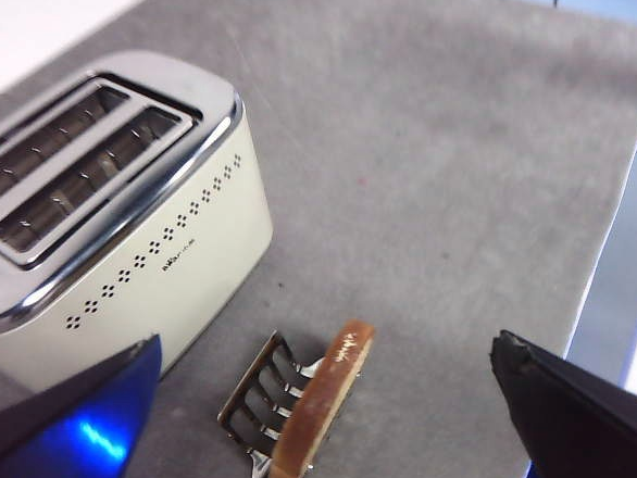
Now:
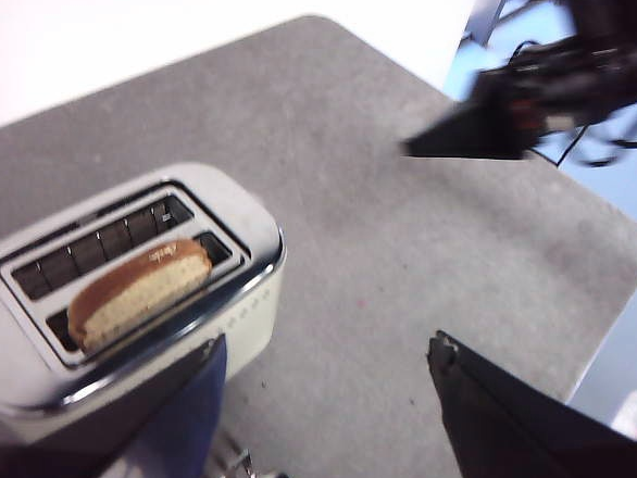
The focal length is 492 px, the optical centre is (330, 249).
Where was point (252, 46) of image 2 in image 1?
out of view
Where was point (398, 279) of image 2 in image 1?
[395, 148]
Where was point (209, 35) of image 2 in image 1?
out of view
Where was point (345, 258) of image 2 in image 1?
[332, 145]
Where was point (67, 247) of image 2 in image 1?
[1, 163]
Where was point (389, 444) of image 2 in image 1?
[433, 302]
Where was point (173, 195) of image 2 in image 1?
[104, 86]
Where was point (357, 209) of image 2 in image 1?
[330, 97]
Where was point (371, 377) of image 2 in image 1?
[394, 245]
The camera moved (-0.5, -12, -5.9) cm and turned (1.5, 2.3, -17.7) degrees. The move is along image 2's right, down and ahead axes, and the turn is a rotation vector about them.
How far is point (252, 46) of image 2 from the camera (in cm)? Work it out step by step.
Same point in image 1: out of view, so can't triangulate
Estimated depth ≈ 93.2 cm
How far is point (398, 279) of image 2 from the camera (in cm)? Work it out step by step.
Same point in image 1: (395, 148)
Lens distortion: small
Corrected for the turn = (395, 148) rotated by (-1.5, -2.3, 17.7) degrees = (400, 183)
Parallax in y = 183 - 279 = -96 px
Pixels from centre = 183 - 249 = -66 px
Depth = (focal length × move down - pixels from centre × move ahead) / parallax = (492 × (-12) - (-66) × (-5.9)) / (-96) = (-5904 - 389.4) / (-96) = -6293.4 / (-96) = 65.6 cm
